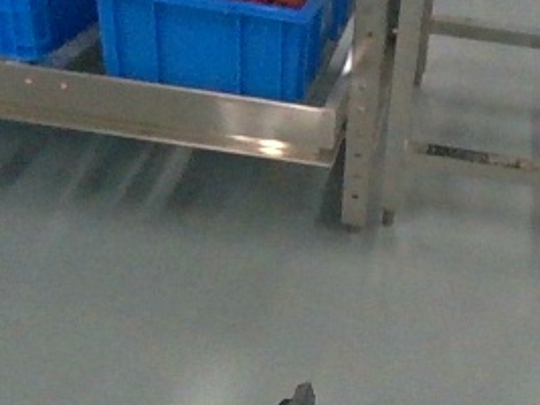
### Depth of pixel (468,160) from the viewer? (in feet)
Approximately 5.0 feet.

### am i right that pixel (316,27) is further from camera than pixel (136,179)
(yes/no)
No.

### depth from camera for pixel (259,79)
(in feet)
Approximately 4.5 feet.

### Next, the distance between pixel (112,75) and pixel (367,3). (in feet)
Approximately 1.4 feet.

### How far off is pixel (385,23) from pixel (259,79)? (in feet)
Approximately 0.7 feet.

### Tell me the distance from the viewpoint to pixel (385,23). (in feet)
Approximately 4.4 feet.

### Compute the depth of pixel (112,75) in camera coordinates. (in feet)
Approximately 4.7 feet.

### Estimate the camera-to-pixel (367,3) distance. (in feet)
Approximately 4.4 feet.

